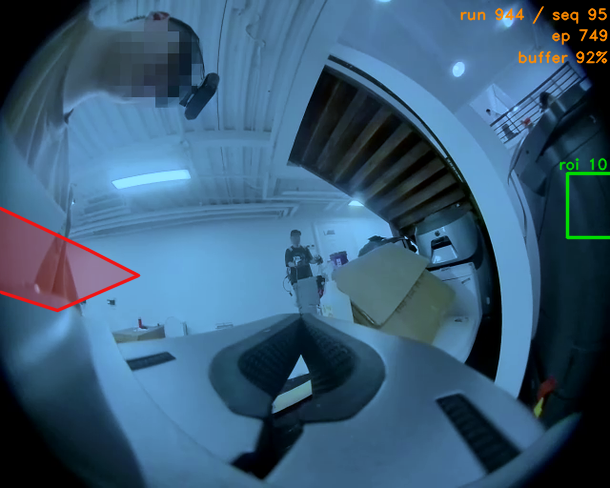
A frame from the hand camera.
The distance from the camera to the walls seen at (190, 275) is 2.32 m.
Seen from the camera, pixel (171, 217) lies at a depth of 2.16 m.
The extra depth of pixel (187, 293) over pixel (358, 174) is 0.33 m.
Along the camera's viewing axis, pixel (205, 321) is 2.14 m out.
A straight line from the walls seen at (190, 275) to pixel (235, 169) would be 2.16 m long.
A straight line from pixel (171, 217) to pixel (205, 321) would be 2.07 m long.
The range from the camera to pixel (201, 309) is 2.20 m.
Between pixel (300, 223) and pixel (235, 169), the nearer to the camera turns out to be pixel (235, 169).
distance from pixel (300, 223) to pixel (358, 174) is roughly 1.79 m
